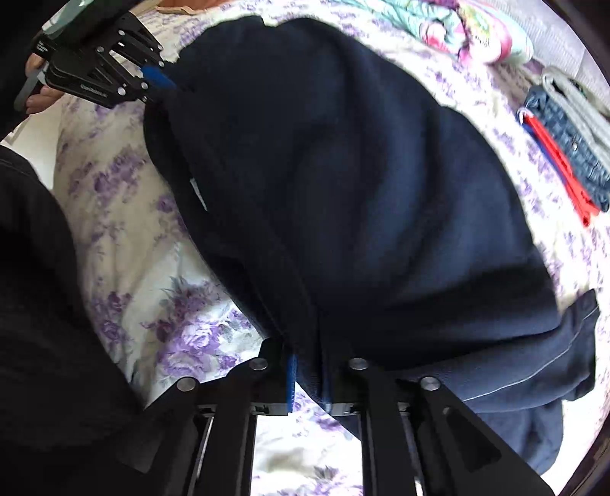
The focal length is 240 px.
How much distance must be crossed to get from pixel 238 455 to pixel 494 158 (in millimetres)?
265

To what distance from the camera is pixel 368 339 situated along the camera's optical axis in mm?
122

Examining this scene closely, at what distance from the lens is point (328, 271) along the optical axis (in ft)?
0.415

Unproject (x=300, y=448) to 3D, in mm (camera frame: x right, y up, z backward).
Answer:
(-4, -125, -118)

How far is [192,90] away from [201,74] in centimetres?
2.4

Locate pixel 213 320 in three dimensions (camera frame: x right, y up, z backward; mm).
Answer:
(-54, -36, -126)

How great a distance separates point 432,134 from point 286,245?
0.479 feet

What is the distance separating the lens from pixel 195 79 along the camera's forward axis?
152 millimetres

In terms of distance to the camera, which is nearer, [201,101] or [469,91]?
[201,101]

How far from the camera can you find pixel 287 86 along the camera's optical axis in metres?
0.147

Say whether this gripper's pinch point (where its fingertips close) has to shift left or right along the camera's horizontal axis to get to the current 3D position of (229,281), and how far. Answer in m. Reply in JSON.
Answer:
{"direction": "left", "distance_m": 0.043}

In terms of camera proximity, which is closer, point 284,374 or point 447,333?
point 284,374

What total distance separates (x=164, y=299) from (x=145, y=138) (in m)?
0.138

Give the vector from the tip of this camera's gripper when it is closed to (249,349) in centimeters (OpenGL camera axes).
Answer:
(-3.5, -1.7, 0.0)

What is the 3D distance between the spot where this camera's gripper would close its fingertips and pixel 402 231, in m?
0.078

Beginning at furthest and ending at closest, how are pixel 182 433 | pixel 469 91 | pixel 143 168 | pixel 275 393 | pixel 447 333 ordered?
pixel 469 91 > pixel 143 168 > pixel 447 333 > pixel 275 393 > pixel 182 433

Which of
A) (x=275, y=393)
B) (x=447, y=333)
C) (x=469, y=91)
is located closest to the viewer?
(x=275, y=393)

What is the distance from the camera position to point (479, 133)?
0.541 feet

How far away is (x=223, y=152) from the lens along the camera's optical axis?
0.136 metres

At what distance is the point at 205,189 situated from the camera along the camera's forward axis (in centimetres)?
12.3

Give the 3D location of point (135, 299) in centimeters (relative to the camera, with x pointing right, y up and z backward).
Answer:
(-11.1, -2.6, -12.2)

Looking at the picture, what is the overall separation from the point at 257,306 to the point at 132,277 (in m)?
0.091

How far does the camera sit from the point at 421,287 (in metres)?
0.129

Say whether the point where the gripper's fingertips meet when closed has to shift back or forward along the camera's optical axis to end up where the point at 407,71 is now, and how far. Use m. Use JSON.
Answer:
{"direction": "forward", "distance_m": 0.046}

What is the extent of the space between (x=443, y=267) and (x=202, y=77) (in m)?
0.252

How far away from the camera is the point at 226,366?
12.4cm

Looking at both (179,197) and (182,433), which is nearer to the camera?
(182,433)
